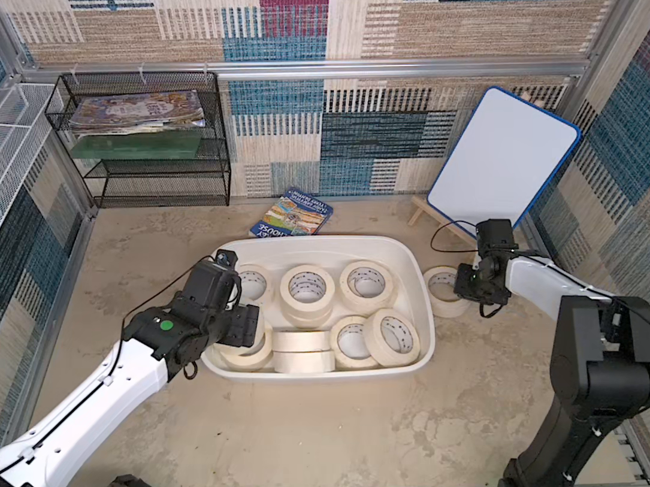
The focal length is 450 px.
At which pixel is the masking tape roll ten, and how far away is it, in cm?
(391, 339), 95.9 cm
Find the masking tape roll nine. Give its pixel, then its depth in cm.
(349, 350), 94.3 cm
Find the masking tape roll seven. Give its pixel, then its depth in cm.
(299, 340), 88.2 cm
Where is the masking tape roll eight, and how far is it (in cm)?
(284, 360), 85.2 cm
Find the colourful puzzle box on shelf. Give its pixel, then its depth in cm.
(100, 112), 86.0 cm
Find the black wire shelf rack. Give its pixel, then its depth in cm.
(141, 139), 102.5 cm
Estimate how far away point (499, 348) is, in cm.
96.0
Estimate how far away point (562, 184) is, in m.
1.108
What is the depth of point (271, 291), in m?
1.015
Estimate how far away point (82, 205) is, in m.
1.230
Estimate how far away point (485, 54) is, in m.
0.969
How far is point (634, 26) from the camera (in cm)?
87.3
